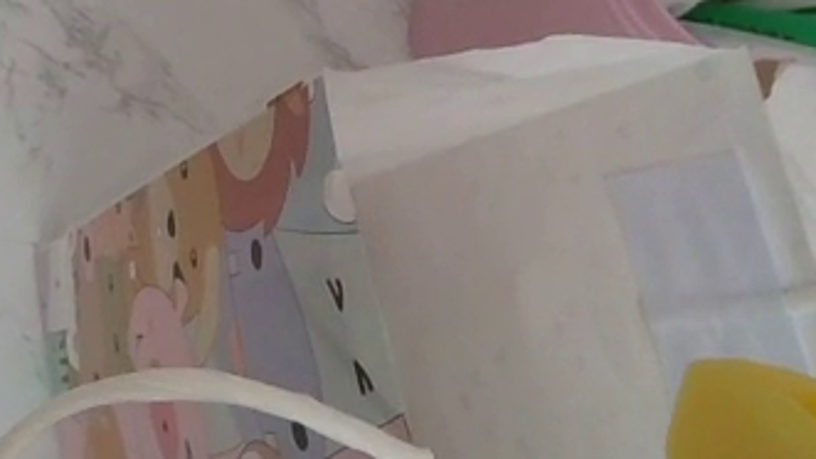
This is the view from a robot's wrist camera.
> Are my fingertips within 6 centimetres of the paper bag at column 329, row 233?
no
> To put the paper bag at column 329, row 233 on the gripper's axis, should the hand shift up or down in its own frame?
down
